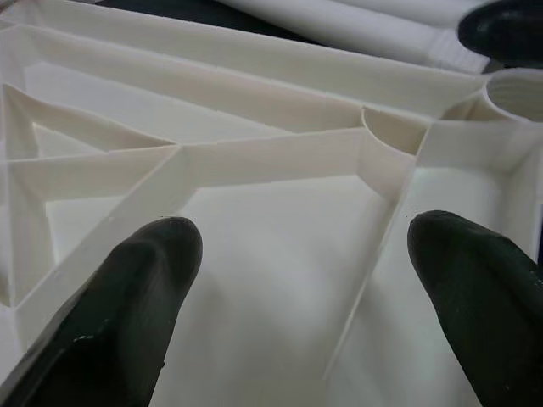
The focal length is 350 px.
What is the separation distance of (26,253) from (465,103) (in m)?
0.217

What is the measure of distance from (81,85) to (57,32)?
60 mm

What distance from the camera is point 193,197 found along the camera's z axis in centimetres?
18.2

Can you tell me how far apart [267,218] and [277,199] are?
0.012 m

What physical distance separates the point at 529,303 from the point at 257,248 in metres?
0.111

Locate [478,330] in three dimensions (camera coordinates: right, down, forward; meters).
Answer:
(0.042, 0.026, 0.072)

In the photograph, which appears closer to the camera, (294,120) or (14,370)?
(14,370)

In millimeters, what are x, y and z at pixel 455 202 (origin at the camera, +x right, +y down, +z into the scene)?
(83, -1, 159)

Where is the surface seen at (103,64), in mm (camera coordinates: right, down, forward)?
(-126, -103, 252)

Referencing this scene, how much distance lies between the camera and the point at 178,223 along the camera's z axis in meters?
0.094

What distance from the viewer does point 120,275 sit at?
0.065 m

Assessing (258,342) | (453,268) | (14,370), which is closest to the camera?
(14,370)

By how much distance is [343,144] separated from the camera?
177 millimetres

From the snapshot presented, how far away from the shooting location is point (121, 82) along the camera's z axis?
0.809 feet

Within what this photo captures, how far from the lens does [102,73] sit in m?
0.254

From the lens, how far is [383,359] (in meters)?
0.114

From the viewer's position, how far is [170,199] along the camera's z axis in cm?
17.6

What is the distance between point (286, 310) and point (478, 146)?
12.0cm

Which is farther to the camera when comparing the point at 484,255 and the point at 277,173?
the point at 277,173

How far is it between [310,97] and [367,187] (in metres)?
0.062

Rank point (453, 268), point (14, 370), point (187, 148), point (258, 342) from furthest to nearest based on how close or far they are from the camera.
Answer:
point (187, 148) > point (258, 342) > point (453, 268) > point (14, 370)

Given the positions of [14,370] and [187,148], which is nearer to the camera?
[14,370]

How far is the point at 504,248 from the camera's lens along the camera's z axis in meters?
0.070
